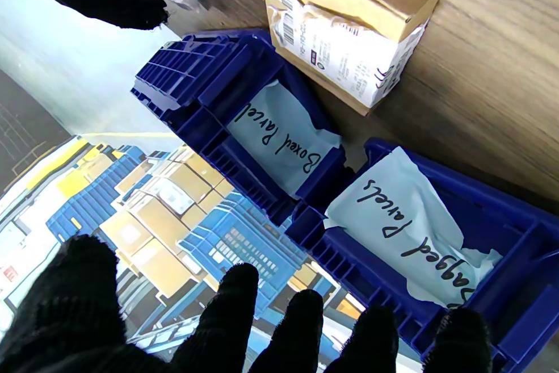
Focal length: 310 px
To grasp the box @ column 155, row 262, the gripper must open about 5.7 cm.
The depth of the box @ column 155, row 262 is 54.6 cm.
